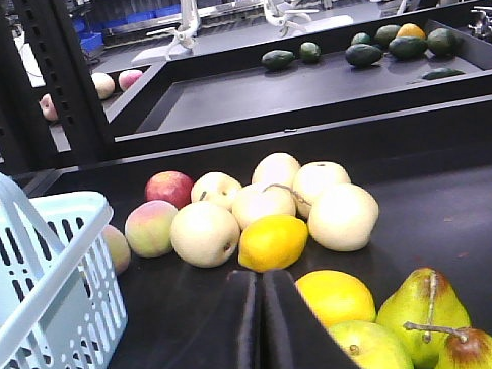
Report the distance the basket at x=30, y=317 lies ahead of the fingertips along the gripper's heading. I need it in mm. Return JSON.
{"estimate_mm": 200}
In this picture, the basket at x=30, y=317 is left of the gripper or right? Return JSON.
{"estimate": "left"}
